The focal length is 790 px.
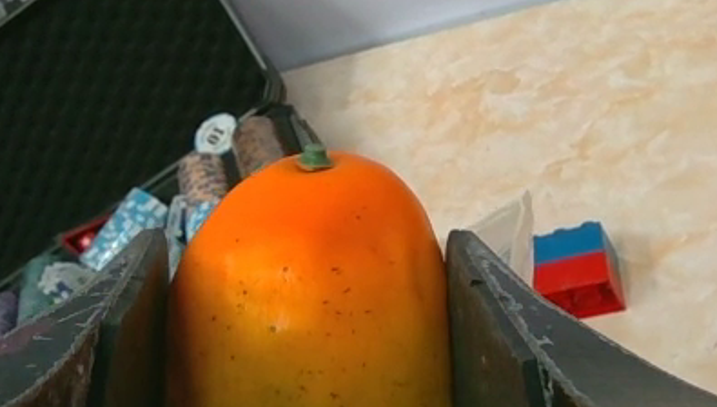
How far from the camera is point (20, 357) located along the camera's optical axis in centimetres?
8.8

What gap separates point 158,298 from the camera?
0.404 feet

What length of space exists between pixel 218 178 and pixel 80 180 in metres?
0.152

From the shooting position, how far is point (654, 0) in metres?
0.561

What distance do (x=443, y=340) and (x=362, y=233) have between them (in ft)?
0.072

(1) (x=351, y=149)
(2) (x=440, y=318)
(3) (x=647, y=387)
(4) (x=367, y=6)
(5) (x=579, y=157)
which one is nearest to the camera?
(3) (x=647, y=387)

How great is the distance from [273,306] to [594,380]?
0.050 m

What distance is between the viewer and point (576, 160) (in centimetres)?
50.9

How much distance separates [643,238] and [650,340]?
6.3cm

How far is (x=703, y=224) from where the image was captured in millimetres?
437

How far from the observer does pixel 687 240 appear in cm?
43.6

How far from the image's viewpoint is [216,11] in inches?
25.47

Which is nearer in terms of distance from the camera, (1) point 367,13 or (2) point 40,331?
(2) point 40,331

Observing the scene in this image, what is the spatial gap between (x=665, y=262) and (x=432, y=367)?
0.346m

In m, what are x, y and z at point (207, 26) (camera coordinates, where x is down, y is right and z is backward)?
(-0.149, -0.127, -0.649)

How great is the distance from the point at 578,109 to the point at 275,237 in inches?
17.62

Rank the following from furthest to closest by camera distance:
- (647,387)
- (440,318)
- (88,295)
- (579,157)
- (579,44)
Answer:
(579,44) → (579,157) → (440,318) → (88,295) → (647,387)

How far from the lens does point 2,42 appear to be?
68.1 centimetres

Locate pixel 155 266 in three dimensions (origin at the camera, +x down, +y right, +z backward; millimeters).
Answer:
(10, -32, -124)

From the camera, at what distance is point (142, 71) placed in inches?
25.99

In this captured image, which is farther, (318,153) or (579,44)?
(579,44)

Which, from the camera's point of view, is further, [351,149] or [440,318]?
[351,149]

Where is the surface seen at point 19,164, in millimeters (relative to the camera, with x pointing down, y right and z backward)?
(-34, -296, -675)
